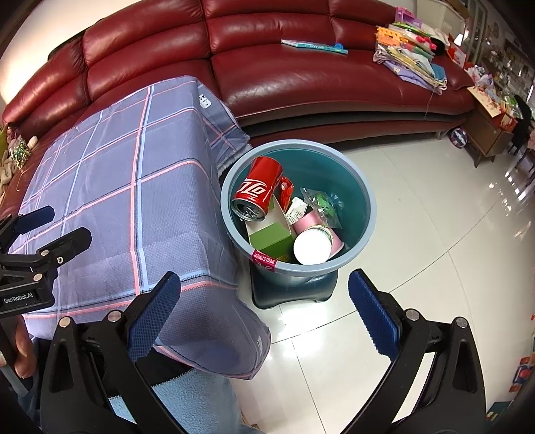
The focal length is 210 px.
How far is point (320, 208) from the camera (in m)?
0.332
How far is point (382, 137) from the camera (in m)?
1.013
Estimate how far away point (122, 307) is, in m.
0.162
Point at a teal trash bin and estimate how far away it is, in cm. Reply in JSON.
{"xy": [311, 165], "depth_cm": 37.3}
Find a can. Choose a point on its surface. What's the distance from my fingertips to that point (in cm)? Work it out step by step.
Where the fingertips would meet: at (266, 271), depth ≈ 12.9 cm
Can: at (249, 204), depth ≈ 28.1 cm
Ahead = object depth − fingertip depth = 28.1 − 12.9 = 15.2 cm
Right of the fingertips ≈ -2.1 cm
Down from the fingertips ≈ -5.2 cm
Total distance = √(ahead² + right² + down²) = √(15.2² + (-2.1)² + (-5.2)²) = 16.2 cm
